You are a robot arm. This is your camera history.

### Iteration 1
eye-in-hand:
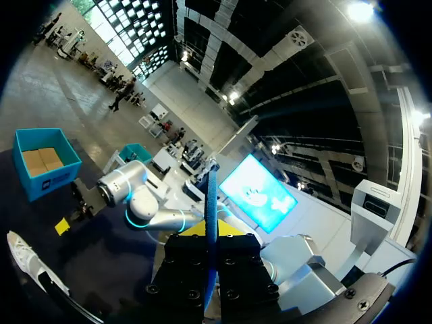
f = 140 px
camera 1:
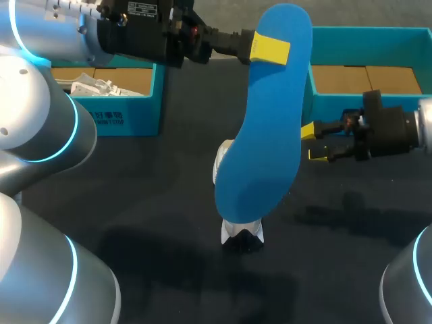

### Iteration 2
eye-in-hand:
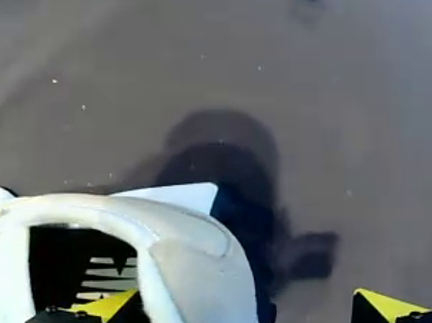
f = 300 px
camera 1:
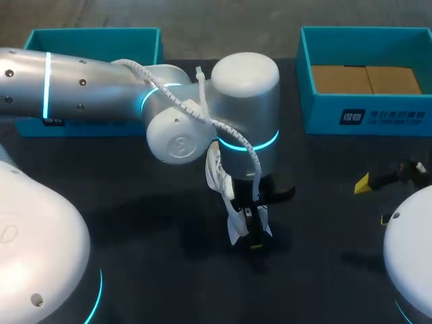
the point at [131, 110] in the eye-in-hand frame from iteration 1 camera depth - 6.7 meters
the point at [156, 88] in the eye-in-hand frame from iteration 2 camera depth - 0.2 meters
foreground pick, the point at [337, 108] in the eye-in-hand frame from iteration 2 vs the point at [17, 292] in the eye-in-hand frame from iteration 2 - the point at [17, 292] in the eye-in-hand frame from iteration 2
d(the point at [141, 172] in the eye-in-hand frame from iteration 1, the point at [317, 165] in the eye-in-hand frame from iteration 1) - 8.1 meters
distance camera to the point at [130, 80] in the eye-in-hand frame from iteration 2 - 0.2 meters
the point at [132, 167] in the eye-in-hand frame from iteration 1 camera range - 0.4 meters
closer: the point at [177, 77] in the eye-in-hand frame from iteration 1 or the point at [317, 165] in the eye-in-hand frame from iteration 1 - the point at [317, 165] in the eye-in-hand frame from iteration 1
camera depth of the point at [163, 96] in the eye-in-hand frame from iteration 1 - 8.0 meters
